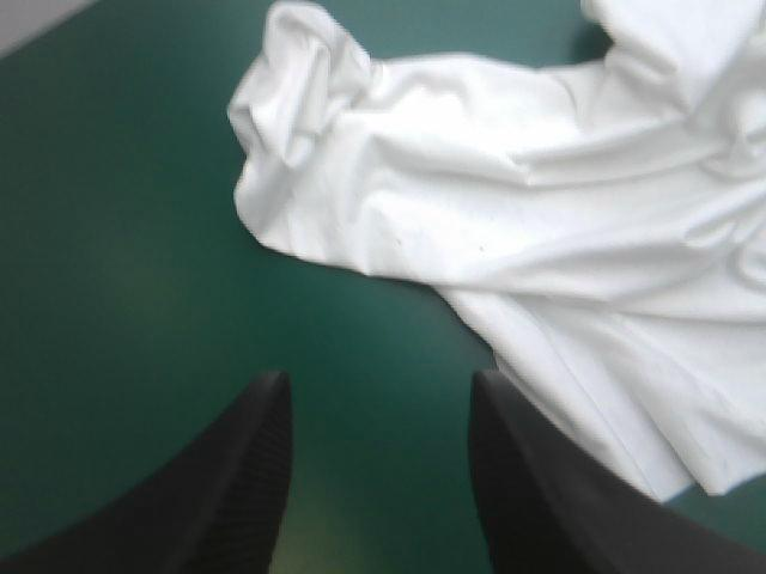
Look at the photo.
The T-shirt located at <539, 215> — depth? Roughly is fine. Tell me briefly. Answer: Looks like 37 cm.
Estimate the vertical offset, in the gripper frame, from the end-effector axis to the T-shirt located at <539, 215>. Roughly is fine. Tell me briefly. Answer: It's 4 cm down.
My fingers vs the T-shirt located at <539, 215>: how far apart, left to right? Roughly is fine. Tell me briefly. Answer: Maybe 10 cm right.
